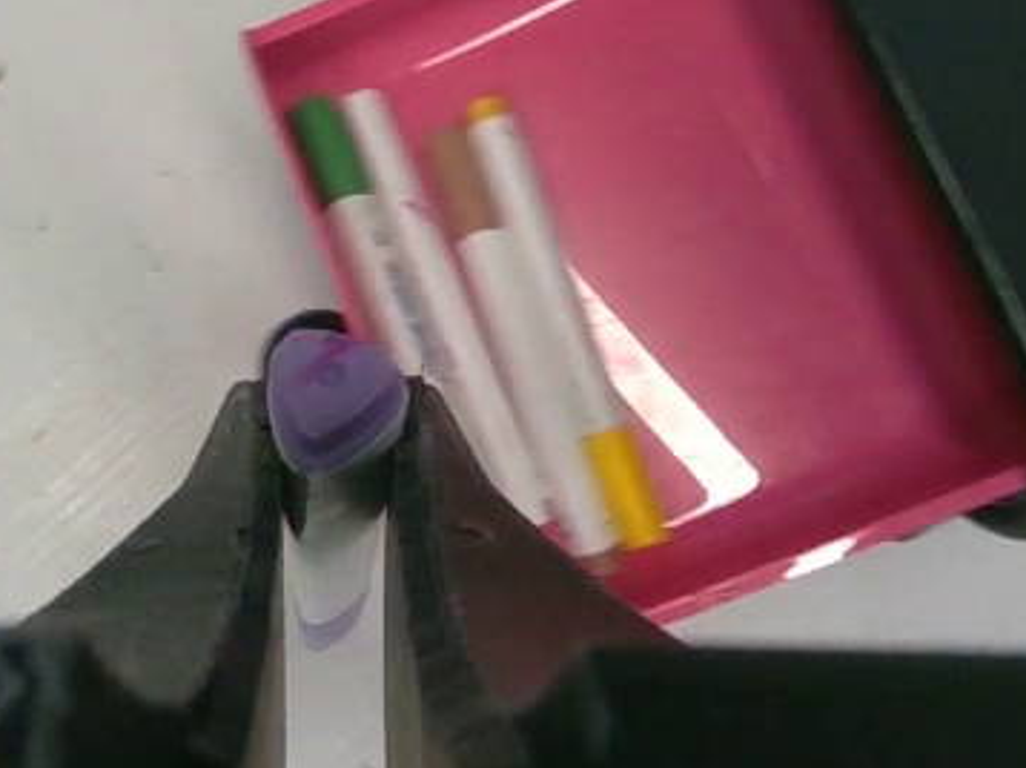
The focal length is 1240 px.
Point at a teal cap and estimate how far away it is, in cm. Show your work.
Location: (322, 141)
Edge pixels: (307, 102), (347, 197)
Apparent size = sqrt((347 - 307)^2 + (197 - 102)^2) = 103 px
Physical size: about 2.8 cm
Depth = focal length * physical size / apparent size = 1240 * 2.8 / 103 = 33.7 cm
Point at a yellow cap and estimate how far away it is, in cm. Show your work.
Location: (609, 448)
Edge pixels: (602, 430), (649, 544)
Apparent size = sqrt((649 - 602)^2 + (544 - 430)^2) = 123 px
Physical size: about 3.0 cm
Depth = focal length * physical size / apparent size = 1240 * 3.0 / 123 = 30.2 cm
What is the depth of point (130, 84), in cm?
44.6
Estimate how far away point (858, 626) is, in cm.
42.9
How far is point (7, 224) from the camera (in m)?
0.431
